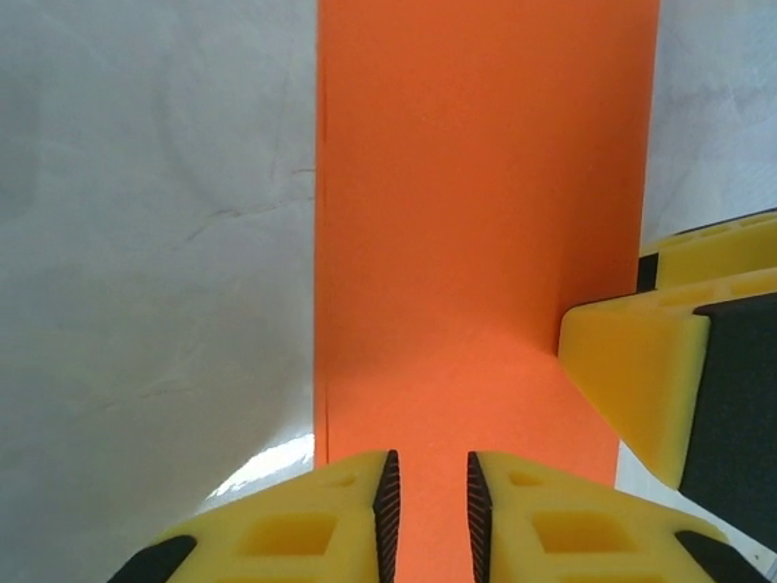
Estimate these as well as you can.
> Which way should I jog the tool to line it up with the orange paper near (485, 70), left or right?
right
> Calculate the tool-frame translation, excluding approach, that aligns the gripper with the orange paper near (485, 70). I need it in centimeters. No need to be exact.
1 to the right and 6 up
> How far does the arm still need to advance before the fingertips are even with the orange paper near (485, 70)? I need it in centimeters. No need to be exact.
5
